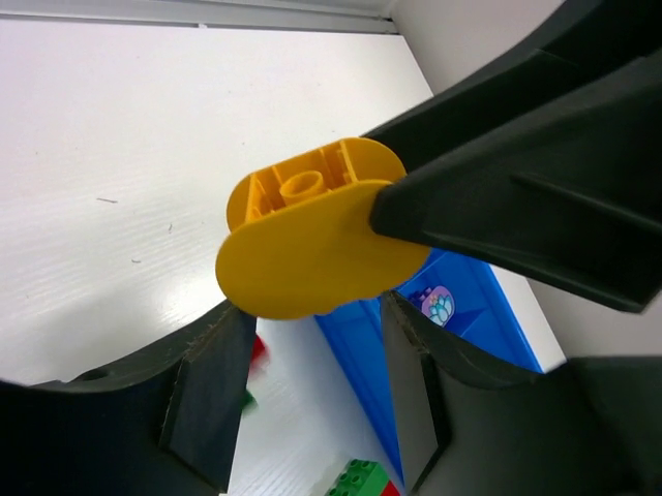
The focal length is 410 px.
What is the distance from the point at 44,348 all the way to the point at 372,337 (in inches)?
9.29

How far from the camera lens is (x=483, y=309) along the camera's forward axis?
476 mm

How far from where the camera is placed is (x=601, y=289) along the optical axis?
0.11 meters

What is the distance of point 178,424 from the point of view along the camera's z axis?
77 mm

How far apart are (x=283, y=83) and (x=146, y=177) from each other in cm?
21.5

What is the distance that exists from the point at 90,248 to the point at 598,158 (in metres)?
0.31

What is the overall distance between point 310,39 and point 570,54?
0.47 meters

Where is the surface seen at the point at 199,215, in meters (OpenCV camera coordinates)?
(-0.118, -0.029, 0.351)

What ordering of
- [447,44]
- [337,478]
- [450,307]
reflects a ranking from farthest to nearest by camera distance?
[447,44] > [450,307] > [337,478]

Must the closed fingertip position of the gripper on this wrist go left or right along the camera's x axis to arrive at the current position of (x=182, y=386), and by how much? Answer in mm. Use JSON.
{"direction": "left", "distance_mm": 23}

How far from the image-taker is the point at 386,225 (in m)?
0.10

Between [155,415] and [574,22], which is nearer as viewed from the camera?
[155,415]

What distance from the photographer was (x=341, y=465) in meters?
0.36

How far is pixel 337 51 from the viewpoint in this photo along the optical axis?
1.829 feet

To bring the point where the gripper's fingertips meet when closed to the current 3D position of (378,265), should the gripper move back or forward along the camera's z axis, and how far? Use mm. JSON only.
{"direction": "back", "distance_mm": 36}

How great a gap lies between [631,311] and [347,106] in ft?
1.55

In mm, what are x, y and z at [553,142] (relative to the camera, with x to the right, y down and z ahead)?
(52, -25, 95)

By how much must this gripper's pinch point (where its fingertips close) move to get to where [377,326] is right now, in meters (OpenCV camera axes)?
(0.041, 0.046, 0.186)

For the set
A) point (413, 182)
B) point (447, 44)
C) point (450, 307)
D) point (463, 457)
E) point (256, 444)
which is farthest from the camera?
point (447, 44)

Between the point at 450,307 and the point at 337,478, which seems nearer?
the point at 337,478

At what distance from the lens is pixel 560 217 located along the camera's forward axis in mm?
107

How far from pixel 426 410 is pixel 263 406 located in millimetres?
284

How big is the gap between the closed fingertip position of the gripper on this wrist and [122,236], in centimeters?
22.2

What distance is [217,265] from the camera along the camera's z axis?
108 millimetres

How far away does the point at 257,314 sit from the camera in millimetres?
118

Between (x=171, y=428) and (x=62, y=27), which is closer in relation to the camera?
(x=171, y=428)

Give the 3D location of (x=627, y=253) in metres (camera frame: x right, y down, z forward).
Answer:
(0.081, 0.001, 0.111)
